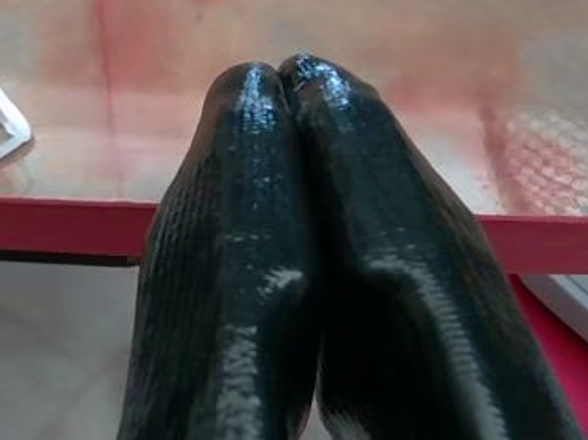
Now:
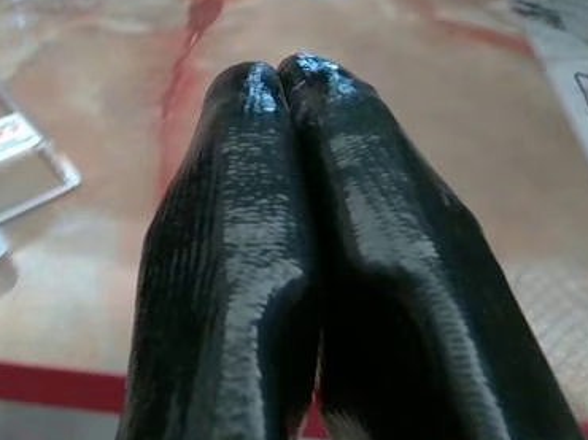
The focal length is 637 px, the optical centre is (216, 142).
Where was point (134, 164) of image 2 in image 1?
out of view
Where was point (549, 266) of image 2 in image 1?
[582, 44]
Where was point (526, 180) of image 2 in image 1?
out of view
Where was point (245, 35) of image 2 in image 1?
out of view
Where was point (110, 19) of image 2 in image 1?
out of view
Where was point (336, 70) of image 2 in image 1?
on the gripper
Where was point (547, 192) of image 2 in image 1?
out of view
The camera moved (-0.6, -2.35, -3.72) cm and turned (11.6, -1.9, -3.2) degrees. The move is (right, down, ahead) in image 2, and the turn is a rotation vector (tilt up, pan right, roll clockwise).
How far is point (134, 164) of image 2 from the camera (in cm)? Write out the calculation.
Match in image 1: out of view, so can't triangulate
Estimated depth ~ 21.8 cm
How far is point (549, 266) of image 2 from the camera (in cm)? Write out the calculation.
Match in image 1: (582, 44)
Lens distortion: small
Without the rotation = (582, 44) rotated by (-11.6, 1.9, 3.2) degrees = (609, 194)
Parallax in y = 194 - 266 = -72 px
Pixels from centre = 194 - 142 = 52 px
Depth = (focal length * move down - pixels from centre * move ahead) / parallax = (637 * (-2.35) - 52 * (-3.72)) / (-72) = (-1496.95 - (-193.44)) / (-72) = -1303.51 / (-72) = 18.1 cm
